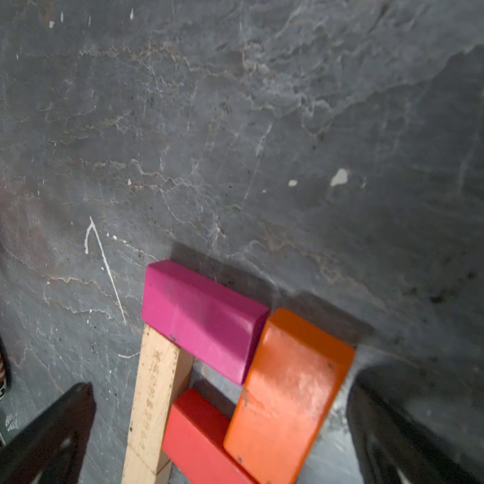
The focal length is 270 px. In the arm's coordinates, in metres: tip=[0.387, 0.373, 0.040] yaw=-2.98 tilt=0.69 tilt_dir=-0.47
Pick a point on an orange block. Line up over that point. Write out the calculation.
Orange block: at (287, 393)
Spot straight below the gripper: (242, 381)
Error right in the picture ≈ 0.019 m
Error up in the picture ≈ 0.002 m
Picture right, in the arm's axes = (cos(yaw), sin(yaw)) = (cos(-2.98), sin(-2.98)) = (-0.987, -0.161)
Picture up, in the arm's axes = (-sin(yaw), cos(yaw)) = (0.161, -0.987)
Move = error right · picture right + error up · picture up = 0.019 · (-0.987, -0.161) + 0.002 · (0.161, -0.987) = (-0.018, -0.005) m
Goal = tip + move = (0.387, 0.373) + (-0.018, -0.005) = (0.369, 0.368) m
Distance to move = √((-0.018)² + (-0.005)²) = 0.019 m
Lined up to begin with (within 0.02 m)? 0.019 < 0.02, so yes
